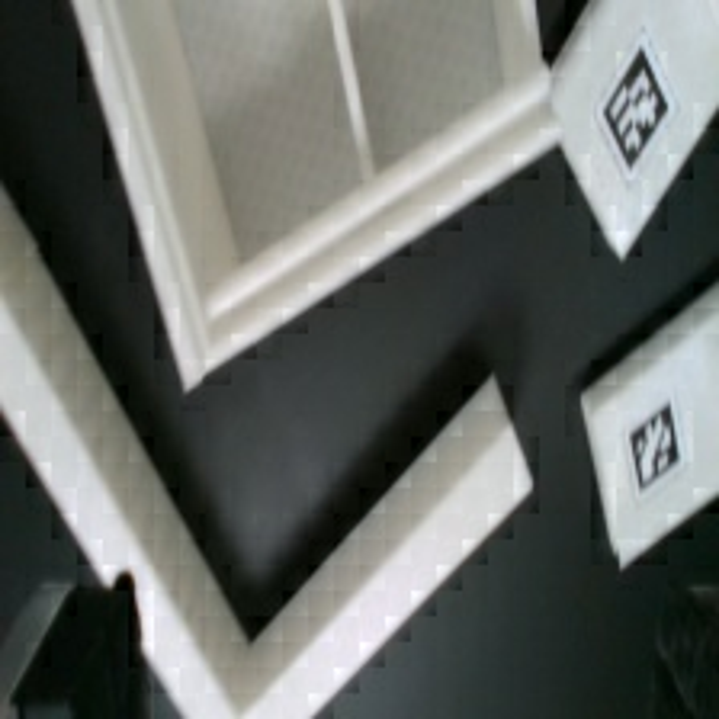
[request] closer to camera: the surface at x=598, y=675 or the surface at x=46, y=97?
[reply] surface at x=46, y=97
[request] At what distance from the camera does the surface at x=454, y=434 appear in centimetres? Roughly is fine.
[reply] 24
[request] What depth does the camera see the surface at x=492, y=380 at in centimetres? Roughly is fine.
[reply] 24
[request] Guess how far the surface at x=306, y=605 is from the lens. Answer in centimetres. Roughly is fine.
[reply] 25
